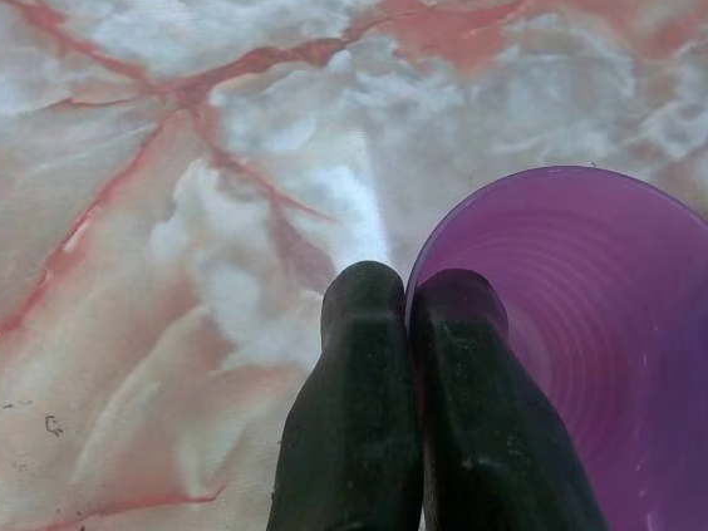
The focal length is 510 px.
* **pixel (181, 458) depth value:** 162 mm
* **pixel (242, 141) depth value:** 210 mm
* **pixel (298, 347) depth value:** 177 mm
* **pixel (155, 123) depth value:** 213 mm
* **pixel (68, 142) depth value:** 208 mm
* **pixel (192, 152) depth value:** 207 mm
* **depth to pixel (242, 205):** 198 mm
* **estimated 3D distance, pixel (298, 347) to pixel (242, 205):** 60 mm
